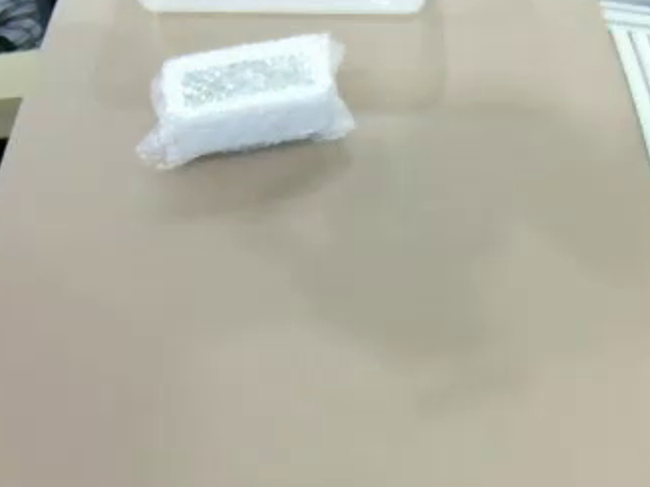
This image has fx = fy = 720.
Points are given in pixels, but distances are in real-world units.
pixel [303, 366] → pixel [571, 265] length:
9.3 inches
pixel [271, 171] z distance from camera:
24.2 inches
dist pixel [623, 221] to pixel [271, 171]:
12.1 inches
